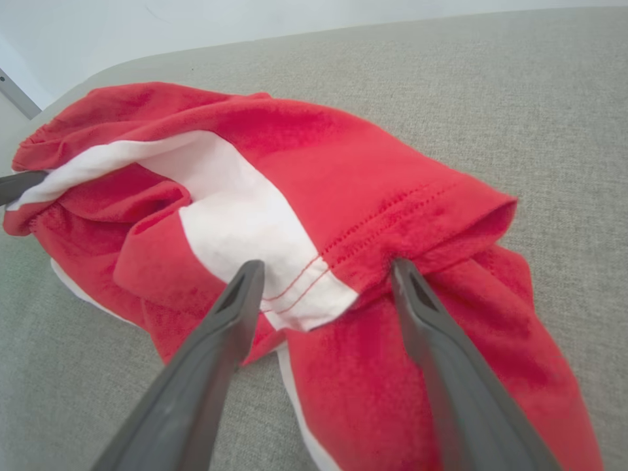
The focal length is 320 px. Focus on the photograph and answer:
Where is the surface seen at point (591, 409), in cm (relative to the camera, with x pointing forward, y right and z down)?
(9.2, 8.7, 5.5)

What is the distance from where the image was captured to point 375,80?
8.96 inches

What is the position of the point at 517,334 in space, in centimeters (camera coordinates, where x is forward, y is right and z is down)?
(8.9, 5.9, 2.9)

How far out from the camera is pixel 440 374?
0.067m

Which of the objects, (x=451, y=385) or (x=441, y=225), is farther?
(x=441, y=225)

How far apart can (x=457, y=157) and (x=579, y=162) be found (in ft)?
0.180

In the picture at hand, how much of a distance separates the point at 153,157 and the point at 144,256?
0.196 ft

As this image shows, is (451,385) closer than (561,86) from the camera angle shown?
Yes

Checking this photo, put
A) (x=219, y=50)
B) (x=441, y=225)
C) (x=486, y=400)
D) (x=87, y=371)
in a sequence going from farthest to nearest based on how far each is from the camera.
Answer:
(x=219, y=50)
(x=87, y=371)
(x=441, y=225)
(x=486, y=400)

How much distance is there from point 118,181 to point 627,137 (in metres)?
0.253

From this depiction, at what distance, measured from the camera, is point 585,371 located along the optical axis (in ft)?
0.321

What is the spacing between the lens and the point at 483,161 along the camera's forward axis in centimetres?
15.7

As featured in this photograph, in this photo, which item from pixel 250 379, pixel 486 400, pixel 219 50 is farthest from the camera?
pixel 219 50

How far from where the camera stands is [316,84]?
0.246 metres

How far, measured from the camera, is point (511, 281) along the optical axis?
10.7 cm

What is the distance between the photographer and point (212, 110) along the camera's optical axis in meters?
0.149

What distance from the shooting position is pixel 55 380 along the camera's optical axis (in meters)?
0.170

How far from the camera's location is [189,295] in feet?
0.408

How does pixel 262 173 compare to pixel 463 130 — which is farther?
pixel 463 130

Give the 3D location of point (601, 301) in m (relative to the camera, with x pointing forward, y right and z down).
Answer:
(0.106, 0.104, 0.024)

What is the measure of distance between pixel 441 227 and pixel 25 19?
113.3 cm

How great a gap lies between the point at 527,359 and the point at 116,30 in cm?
89.6

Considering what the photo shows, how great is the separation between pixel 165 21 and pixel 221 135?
63.0cm
